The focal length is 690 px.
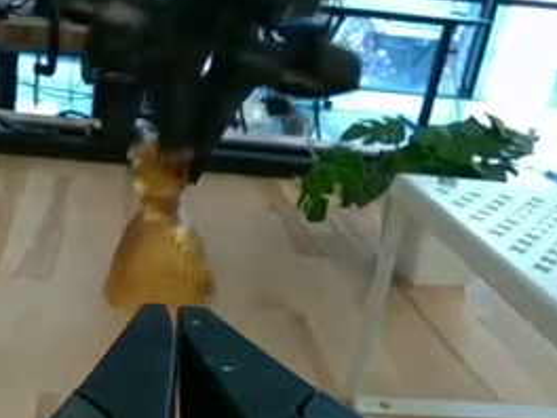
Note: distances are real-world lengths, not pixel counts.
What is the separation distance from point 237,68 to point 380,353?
8.35 inches

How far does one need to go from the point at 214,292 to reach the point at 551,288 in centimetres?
28.3

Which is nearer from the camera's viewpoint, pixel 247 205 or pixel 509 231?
pixel 509 231

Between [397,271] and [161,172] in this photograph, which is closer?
[161,172]

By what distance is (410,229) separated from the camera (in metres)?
0.56

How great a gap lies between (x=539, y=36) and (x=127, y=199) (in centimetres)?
376.1

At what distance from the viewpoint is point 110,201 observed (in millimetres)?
639

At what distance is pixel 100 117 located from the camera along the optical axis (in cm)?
74.0

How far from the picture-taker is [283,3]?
1.215 ft

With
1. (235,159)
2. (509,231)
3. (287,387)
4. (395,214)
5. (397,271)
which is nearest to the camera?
(287,387)

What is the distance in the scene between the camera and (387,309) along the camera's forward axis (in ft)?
1.77

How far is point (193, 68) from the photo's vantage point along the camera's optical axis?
0.39 meters

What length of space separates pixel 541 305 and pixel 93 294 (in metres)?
0.31

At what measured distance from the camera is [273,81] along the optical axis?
416 mm

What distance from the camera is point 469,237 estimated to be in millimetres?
302

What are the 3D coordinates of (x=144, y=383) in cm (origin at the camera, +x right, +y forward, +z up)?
(-1.5, 7.6, -2.0)

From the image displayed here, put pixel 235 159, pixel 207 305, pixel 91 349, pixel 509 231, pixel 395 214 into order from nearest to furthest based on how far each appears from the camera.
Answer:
1. pixel 509 231
2. pixel 395 214
3. pixel 91 349
4. pixel 207 305
5. pixel 235 159

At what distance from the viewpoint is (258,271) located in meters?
0.56

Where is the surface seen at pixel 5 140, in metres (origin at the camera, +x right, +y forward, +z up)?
(-0.296, 0.710, 0.076)

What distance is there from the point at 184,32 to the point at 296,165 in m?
0.42

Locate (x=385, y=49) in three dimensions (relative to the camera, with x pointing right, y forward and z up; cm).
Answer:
(51.9, 377.2, 81.9)

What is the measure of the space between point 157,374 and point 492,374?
43.8 cm

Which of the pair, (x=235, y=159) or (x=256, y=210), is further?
(x=235, y=159)
